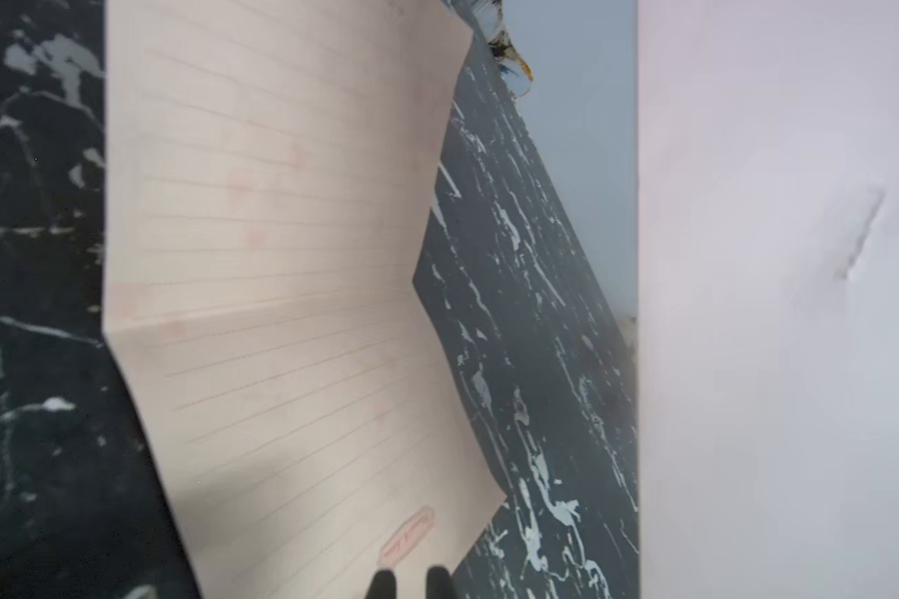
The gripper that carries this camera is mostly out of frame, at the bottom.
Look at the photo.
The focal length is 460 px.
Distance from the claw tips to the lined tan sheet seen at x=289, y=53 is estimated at 124 millimetres.
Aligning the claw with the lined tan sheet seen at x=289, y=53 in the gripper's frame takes 32 millimetres left and 95 millimetres up.
